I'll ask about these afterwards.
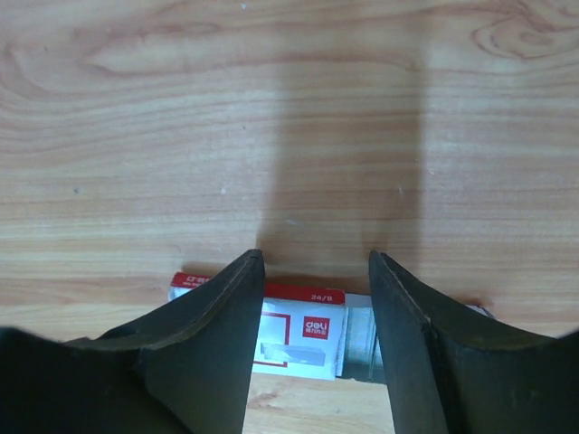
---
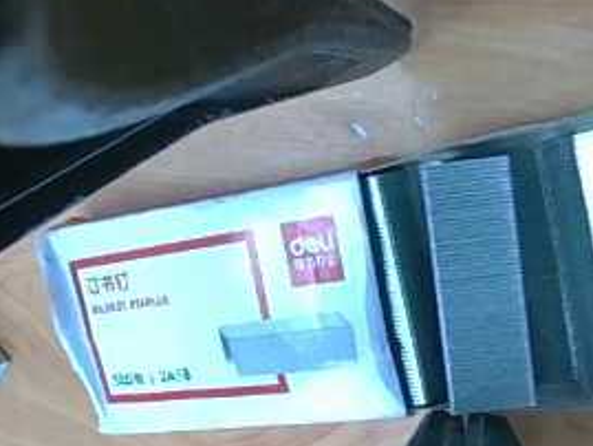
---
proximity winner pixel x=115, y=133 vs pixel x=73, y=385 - Pixel x=115, y=133
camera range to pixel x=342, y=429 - 0.164 m
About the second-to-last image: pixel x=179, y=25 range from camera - 0.126 m
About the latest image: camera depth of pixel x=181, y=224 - 0.159 m
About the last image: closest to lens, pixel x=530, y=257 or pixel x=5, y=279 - Pixel x=530, y=257
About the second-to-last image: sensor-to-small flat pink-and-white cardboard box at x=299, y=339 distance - 0.153 m
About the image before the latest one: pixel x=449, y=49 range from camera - 0.116 m
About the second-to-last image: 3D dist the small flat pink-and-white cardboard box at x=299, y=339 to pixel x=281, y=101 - 0.090 m
